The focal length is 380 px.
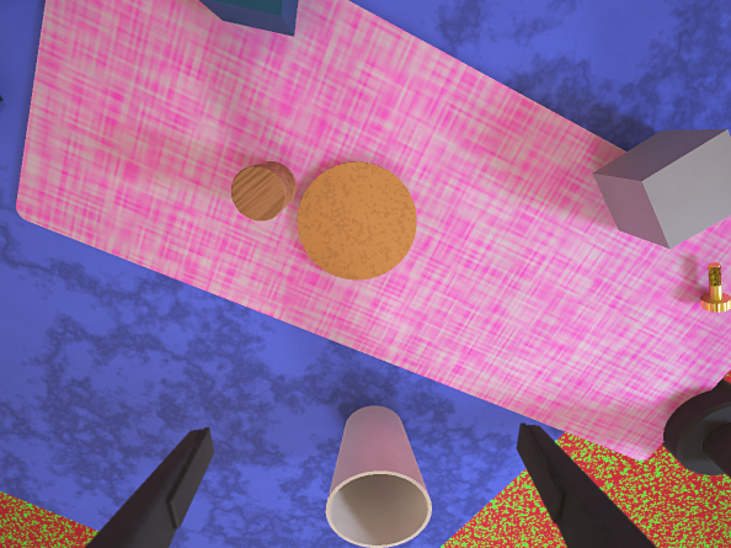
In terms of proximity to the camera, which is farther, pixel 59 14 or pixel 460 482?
pixel 460 482

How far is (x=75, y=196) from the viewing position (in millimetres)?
293

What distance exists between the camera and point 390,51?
0.265 meters

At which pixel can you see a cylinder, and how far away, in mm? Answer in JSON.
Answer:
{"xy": [263, 190], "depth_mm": 248}

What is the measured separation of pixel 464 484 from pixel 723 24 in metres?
0.440

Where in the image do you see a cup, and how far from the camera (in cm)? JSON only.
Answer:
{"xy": [377, 496], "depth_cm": 34.3}

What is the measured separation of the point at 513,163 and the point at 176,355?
0.329 m

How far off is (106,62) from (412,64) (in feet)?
0.693

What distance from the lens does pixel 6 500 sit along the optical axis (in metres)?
1.462

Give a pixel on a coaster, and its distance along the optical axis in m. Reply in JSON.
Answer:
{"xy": [357, 221], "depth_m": 0.300}

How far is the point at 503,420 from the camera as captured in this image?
1.237 feet

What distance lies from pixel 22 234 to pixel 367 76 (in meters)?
0.298

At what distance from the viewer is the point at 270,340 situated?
13.44 inches

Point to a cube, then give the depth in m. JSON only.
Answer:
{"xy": [673, 185], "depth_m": 0.246}

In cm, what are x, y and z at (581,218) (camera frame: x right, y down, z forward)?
(17.2, -4.4, 30.7)

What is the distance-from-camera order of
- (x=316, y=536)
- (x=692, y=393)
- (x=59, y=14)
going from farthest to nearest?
(x=316, y=536) → (x=692, y=393) → (x=59, y=14)

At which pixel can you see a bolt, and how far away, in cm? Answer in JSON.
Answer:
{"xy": [715, 291], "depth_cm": 31.7}

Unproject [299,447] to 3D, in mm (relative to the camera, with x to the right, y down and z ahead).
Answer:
(-66, 175, 383)

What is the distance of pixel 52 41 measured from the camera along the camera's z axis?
25.8 centimetres

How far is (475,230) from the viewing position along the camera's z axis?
309 mm

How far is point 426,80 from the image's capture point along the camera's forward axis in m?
0.271
